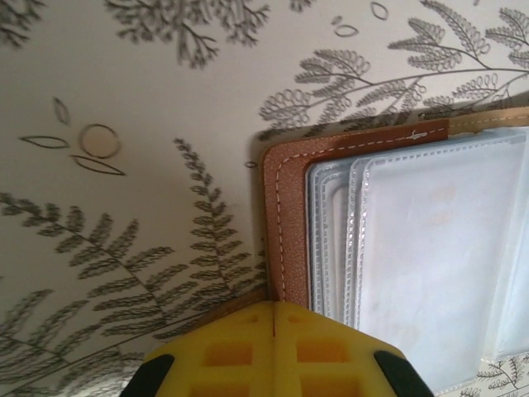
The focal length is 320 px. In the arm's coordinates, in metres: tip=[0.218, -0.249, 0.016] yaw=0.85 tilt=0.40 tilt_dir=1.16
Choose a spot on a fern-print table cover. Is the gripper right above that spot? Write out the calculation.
Fern-print table cover: at (142, 107)
Spot straight below the gripper: (268, 309)
Gap right in the image ≈ -0.027 m
Gap up in the image ≈ 0.060 m
Image right, in the arm's axes = (cos(yaw), sin(yaw)) = (cos(0.85), sin(0.85)) = (0.660, 0.751)
Image up, in the arm's axes = (-sin(yaw), cos(yaw)) = (-0.751, 0.660)
Move = gap right · image right + gap up · image up = -0.027 · (0.660, 0.751) + 0.060 · (-0.751, 0.660) = (-0.063, 0.019) m
Target = tip + move = (0.218, -0.249) + (-0.063, 0.019) = (0.155, -0.230) m
Length of the move = √((-0.063)² + 0.019²) = 0.066 m
Lined up (within 0.02 m)? 0.066 ≥ 0.02, so no
